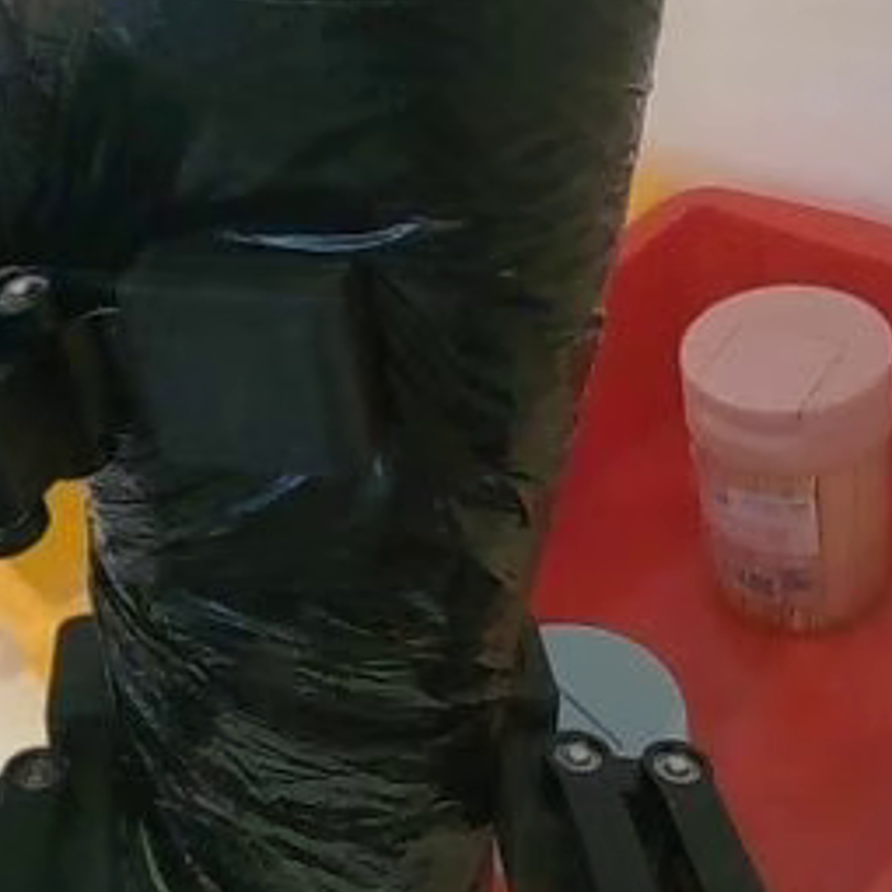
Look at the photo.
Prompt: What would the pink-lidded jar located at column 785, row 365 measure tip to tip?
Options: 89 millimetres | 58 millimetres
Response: 89 millimetres

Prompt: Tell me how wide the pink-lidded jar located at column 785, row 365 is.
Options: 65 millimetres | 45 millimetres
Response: 45 millimetres

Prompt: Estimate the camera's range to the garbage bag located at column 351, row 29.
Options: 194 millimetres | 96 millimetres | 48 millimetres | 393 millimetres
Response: 96 millimetres

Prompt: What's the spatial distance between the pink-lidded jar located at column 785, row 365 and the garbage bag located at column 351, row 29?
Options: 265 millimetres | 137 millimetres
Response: 265 millimetres

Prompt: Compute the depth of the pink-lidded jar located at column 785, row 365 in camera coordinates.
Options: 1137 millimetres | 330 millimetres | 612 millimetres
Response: 330 millimetres

